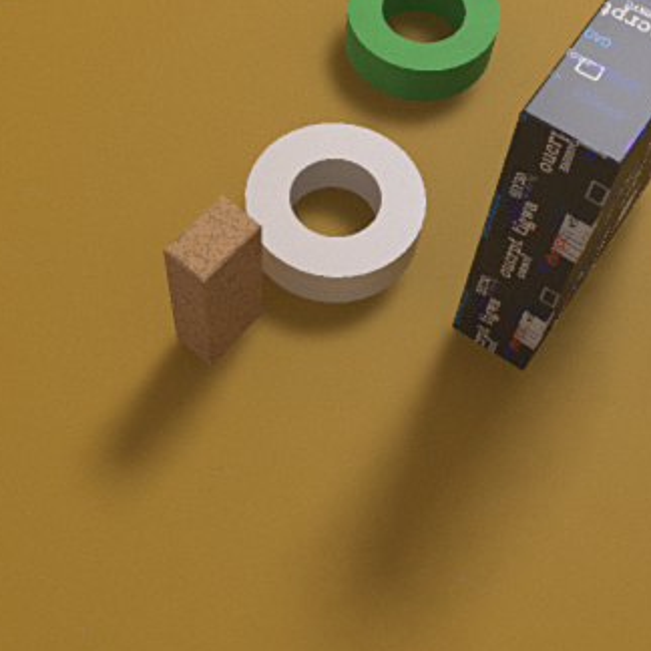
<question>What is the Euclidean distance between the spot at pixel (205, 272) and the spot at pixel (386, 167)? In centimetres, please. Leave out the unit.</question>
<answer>9.7</answer>
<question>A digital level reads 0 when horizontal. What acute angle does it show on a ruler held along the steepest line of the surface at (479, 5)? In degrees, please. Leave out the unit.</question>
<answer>0</answer>
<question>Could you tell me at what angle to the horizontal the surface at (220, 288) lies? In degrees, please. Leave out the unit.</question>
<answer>90</answer>
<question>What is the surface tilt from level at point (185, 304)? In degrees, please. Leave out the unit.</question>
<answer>90</answer>
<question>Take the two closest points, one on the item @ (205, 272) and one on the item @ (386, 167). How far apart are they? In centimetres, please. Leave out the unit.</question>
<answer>1.2</answer>
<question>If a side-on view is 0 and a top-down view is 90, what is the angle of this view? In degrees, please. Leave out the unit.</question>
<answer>65</answer>
